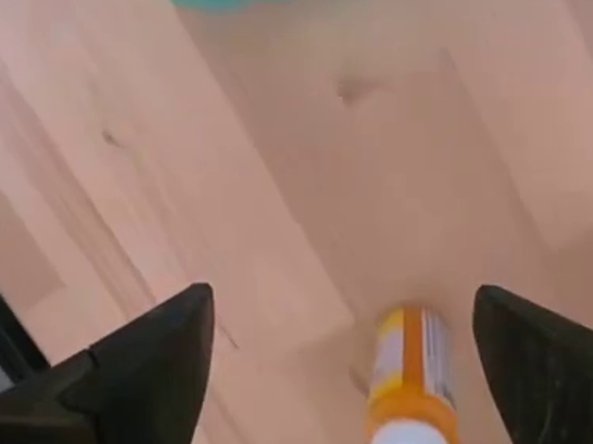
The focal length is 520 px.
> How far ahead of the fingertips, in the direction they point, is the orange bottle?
Approx. 52 mm
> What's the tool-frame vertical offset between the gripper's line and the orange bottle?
Down by 67 mm
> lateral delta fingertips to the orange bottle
Right by 28 mm
